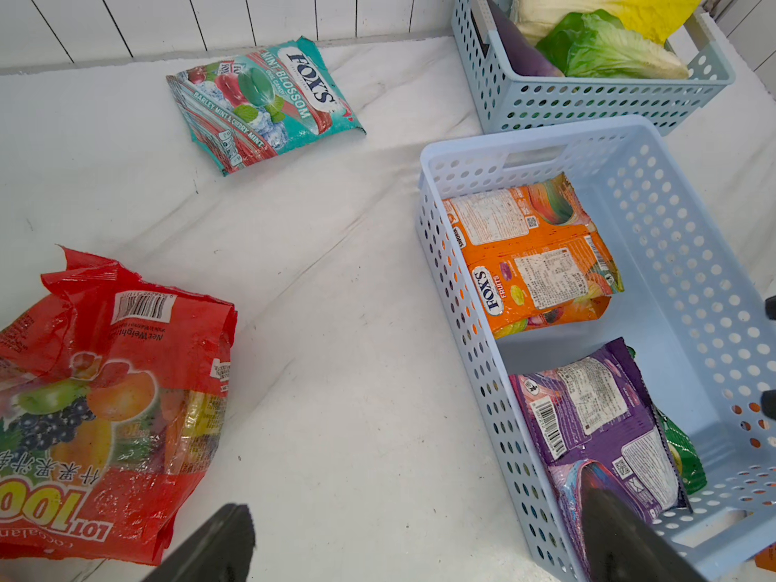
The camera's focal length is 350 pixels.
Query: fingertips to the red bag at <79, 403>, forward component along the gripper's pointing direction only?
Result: 0.101 m
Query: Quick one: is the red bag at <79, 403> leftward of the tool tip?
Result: yes
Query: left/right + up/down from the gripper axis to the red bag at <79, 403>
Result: 0.187 m left and 0.048 m down
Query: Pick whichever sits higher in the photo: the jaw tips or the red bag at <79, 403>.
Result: the red bag at <79, 403>
